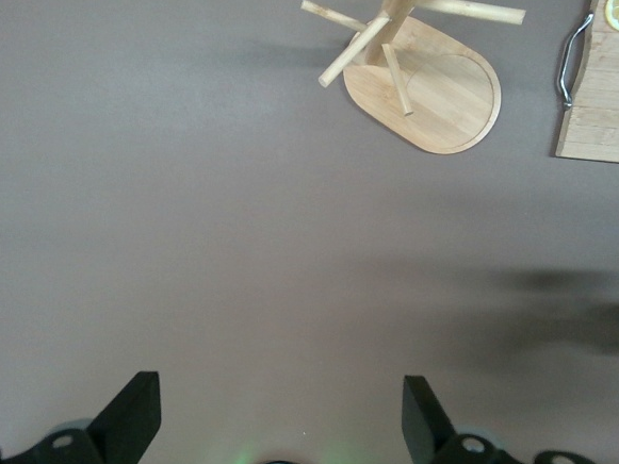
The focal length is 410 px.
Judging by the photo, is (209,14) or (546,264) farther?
(546,264)

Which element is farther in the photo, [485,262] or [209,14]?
[485,262]

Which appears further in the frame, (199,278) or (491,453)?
(199,278)

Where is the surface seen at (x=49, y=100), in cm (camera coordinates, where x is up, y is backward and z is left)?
(18.9, -59.0, 37.3)

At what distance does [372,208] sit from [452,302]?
191 mm

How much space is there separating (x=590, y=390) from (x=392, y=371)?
0.31m

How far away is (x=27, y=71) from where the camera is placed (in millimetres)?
583

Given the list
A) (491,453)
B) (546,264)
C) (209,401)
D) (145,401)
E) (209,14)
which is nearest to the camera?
(491,453)

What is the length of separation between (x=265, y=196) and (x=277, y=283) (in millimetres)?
135

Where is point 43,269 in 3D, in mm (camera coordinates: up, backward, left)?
(-60, -650, 424)

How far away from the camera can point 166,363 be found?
67.5cm

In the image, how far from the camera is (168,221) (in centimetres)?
62.0

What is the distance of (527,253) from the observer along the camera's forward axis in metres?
0.60

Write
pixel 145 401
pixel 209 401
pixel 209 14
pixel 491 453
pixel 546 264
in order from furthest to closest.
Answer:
1. pixel 209 401
2. pixel 546 264
3. pixel 209 14
4. pixel 145 401
5. pixel 491 453

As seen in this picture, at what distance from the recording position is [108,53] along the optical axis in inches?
22.50

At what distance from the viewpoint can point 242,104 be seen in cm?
57.7

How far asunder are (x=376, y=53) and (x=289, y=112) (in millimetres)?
144

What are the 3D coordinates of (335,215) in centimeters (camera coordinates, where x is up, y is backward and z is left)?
(2.4, -60.4, -3.7)

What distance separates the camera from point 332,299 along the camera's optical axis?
0.63 m

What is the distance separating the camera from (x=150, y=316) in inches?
25.87

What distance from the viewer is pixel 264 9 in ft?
1.80

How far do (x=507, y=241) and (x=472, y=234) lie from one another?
2.05 inches

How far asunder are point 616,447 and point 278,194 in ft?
2.23
